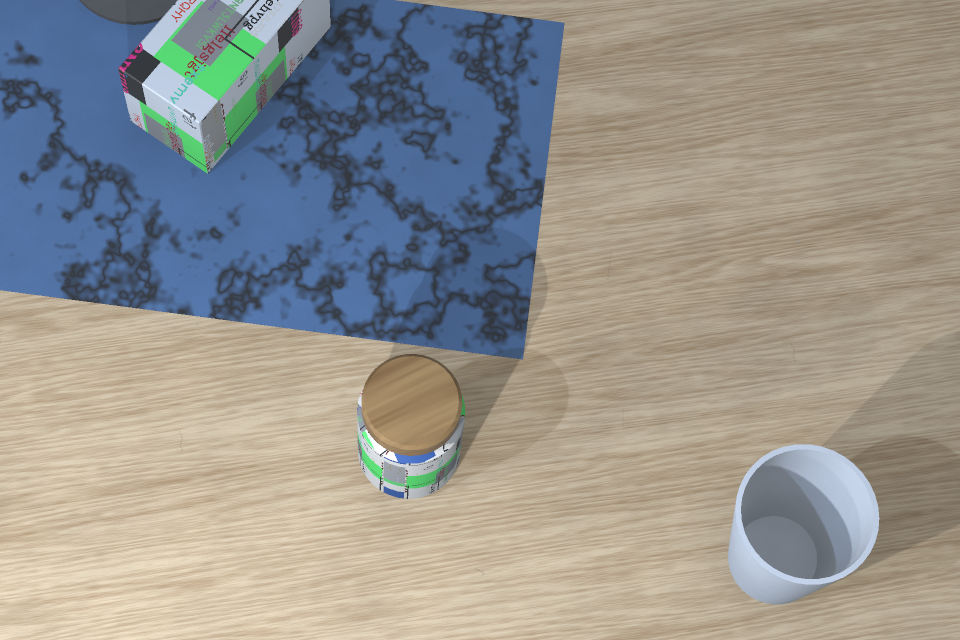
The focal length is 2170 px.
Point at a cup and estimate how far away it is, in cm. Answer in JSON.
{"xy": [800, 523], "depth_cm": 126.8}
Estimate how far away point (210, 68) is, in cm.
127.5
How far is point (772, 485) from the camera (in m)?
1.226
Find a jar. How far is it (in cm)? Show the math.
Position in the image: (410, 426)
Edges: (357, 426), (463, 426)
Span in the image = 463 - 357 = 106 px
True span: about 5.9 cm
Depth = focal length * true span / span in the image = 2170 * 5.9 / 106 = 120.8 cm
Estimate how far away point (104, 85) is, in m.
1.349
